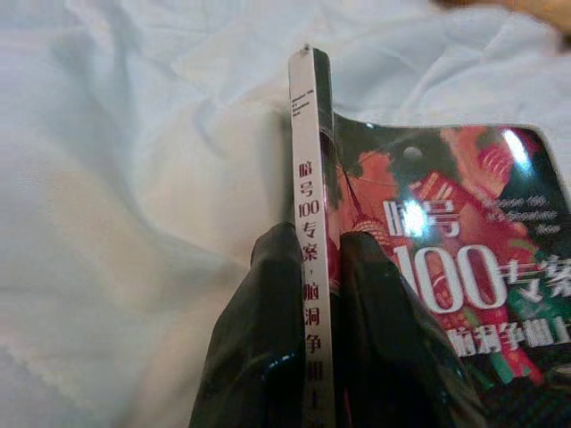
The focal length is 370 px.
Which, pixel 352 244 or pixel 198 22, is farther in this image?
pixel 198 22

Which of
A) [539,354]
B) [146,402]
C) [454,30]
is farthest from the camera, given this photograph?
[454,30]

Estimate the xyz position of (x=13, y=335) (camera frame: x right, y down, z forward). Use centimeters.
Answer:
(-5.8, 2.5, 7.6)

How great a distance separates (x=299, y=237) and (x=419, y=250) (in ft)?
0.164

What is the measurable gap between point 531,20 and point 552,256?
0.174 meters

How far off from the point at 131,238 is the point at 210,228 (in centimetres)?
2.1

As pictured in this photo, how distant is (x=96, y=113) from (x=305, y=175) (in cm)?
7.3

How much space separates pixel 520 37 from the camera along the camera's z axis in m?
0.215

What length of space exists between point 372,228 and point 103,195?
8.2 cm

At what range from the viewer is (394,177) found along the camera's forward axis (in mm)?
131

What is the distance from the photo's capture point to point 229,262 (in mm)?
96

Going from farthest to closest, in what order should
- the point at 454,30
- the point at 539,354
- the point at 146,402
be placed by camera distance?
the point at 454,30
the point at 539,354
the point at 146,402

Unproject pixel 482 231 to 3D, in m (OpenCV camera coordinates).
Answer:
(0.069, 0.006, 0.128)

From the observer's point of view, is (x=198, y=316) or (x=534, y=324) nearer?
(x=198, y=316)

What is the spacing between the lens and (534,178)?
14.3 centimetres

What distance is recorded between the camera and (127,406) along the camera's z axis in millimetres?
77

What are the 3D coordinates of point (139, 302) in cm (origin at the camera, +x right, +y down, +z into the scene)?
(-3.6, 2.1, 8.7)

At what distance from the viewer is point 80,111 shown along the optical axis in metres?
0.116

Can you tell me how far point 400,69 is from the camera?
17.6 cm

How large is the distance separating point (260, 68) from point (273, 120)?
36mm

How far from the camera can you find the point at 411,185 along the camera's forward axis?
0.130 metres

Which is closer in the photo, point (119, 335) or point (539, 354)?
point (119, 335)

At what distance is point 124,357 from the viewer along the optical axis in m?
0.080
